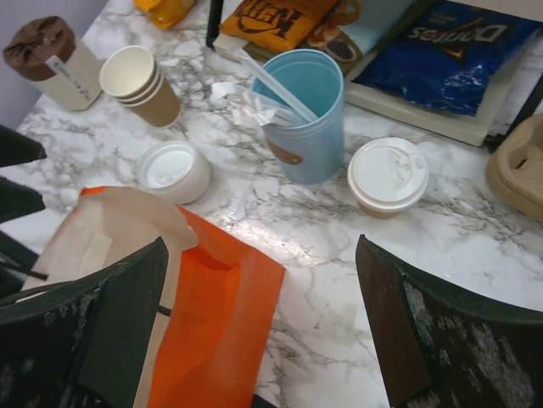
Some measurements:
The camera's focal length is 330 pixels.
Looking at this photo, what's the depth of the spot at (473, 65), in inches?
15
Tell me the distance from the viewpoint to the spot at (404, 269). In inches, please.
4
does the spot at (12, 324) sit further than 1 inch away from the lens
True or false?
True
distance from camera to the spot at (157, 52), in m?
0.65
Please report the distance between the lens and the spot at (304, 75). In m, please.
0.42
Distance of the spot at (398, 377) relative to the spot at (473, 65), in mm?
410
